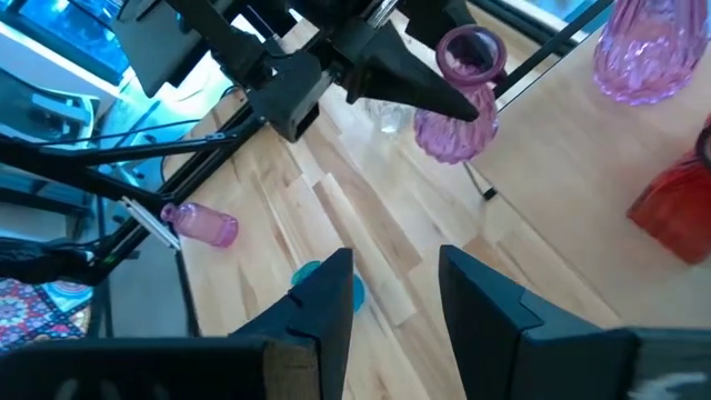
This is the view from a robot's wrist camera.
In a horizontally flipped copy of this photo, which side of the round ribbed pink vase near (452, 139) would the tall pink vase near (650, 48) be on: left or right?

Left.

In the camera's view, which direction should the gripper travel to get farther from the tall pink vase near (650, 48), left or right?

Left.

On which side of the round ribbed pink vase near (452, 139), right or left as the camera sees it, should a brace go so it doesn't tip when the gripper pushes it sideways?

Right.

